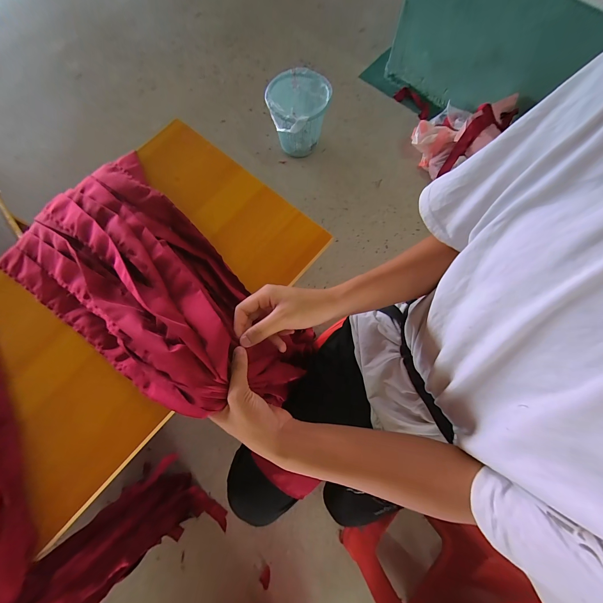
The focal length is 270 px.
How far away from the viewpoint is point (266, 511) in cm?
48.5

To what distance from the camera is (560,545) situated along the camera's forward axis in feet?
0.699

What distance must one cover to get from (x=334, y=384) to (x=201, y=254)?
0.340 meters

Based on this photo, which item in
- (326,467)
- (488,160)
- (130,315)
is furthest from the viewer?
(130,315)

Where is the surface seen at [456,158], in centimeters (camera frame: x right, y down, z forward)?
(67.4, -62.5, 118.7)

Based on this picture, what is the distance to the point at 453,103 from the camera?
138.2cm

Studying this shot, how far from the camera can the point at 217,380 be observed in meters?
0.312

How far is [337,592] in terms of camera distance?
0.939 metres

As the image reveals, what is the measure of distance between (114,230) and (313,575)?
124.6cm

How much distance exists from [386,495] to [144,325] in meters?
0.347

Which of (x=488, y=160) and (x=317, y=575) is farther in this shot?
(x=317, y=575)

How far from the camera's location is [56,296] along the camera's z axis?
17.11 inches

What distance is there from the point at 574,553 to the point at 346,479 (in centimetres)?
18.3

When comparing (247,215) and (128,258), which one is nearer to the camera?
(128,258)

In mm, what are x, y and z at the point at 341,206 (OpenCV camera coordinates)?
(192, -455, 1310)

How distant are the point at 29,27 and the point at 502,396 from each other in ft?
7.495

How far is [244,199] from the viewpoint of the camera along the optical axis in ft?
1.566

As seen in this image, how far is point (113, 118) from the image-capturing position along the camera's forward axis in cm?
159.5

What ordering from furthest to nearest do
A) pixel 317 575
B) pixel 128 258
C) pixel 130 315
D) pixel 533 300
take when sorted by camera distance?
pixel 317 575, pixel 128 258, pixel 130 315, pixel 533 300

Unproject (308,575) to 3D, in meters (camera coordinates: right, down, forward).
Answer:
(0.024, 0.961, 0.956)

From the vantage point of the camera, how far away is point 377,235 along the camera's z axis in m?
1.256

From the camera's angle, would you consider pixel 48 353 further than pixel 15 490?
Yes

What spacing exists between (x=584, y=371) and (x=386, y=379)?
30.7 cm
